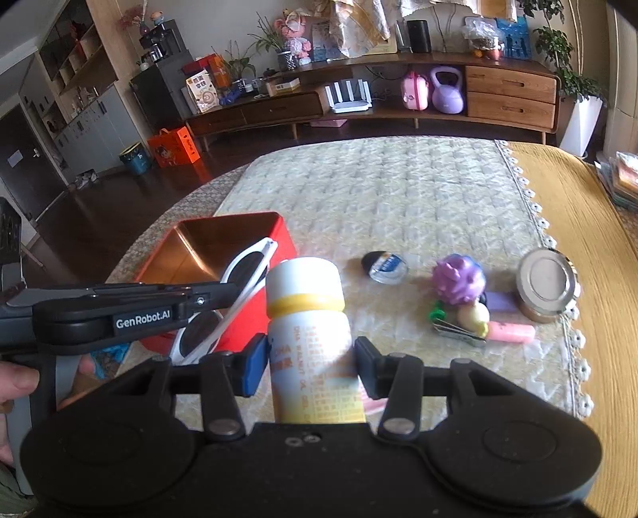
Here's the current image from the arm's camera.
Is the white bottle at 309,318 or is the point at 498,323 the farther one from the camera? Format: JSON
=> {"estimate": "point at 498,323"}
What's nearer the camera in this picture, the point at 201,137 or the point at 90,196? Format: JSON
=> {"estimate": "point at 201,137"}
Looking at this photo, what's the depth of the point at 267,414? Give it in cm. A rough figure will do. Format: JSON
=> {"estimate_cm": 25}
Find the distance between the point at 266,140 and the camera. Give it in cm. A rough figure will do. Format: JSON
=> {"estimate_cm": 196}
